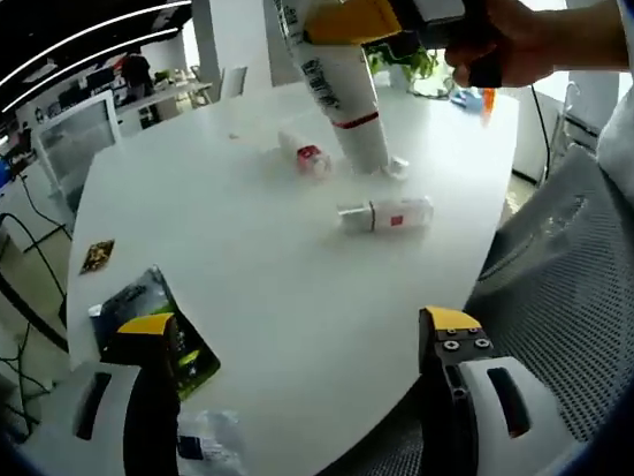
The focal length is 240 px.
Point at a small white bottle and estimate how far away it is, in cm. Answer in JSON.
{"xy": [386, 214], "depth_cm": 26.8}
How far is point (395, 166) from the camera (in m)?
0.364
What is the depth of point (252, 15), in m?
2.234
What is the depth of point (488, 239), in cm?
24.4
